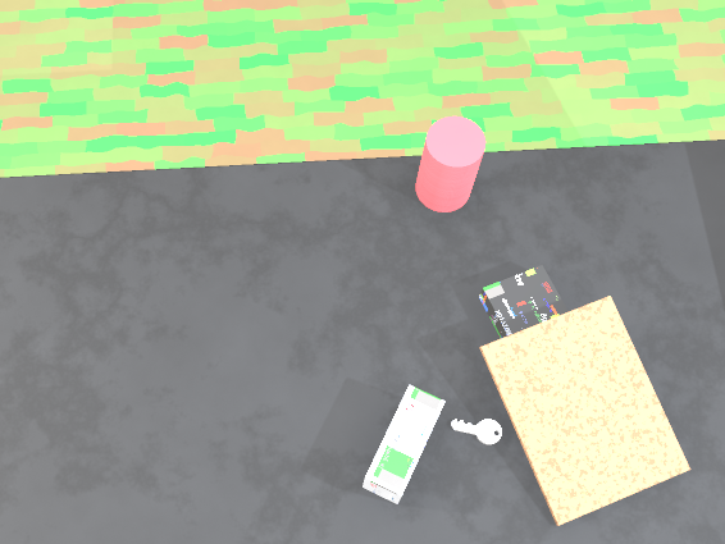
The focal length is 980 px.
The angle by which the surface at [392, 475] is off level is 0°.
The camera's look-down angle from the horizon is 65°.
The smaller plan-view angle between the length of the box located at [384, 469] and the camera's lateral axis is 65°.
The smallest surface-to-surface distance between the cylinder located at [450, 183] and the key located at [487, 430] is 17.1 cm.
